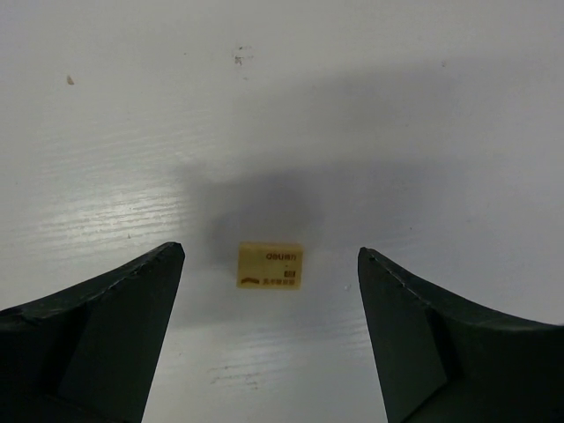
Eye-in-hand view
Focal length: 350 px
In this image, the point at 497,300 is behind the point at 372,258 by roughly 6.6 cm.
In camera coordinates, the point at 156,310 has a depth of 12.4 cm.
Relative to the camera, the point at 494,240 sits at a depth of 19.0 cm.
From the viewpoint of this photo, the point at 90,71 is 16.5 cm away.
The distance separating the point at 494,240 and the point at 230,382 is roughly 16.6 cm.
